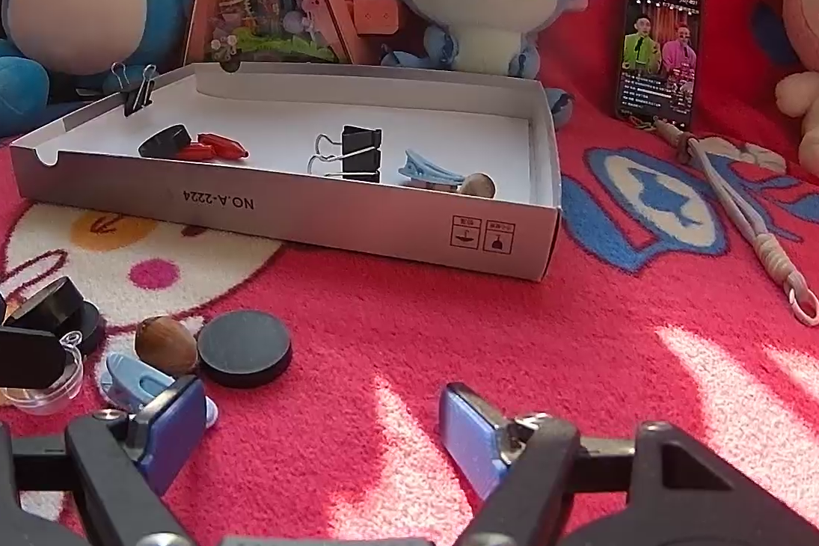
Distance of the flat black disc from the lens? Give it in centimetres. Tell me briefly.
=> Around 18.7 cm.
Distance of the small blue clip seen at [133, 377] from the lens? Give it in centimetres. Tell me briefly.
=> Around 16.2 cm.
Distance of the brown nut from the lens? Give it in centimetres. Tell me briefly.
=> Around 17.8 cm.
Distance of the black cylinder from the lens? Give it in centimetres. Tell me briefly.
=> Around 18.1 cm.
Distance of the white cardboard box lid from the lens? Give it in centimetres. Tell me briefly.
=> Around 23.9 cm.
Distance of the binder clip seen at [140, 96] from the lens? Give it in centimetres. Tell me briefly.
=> Around 39.9 cm.
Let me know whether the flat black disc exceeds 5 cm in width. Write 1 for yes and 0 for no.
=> 0
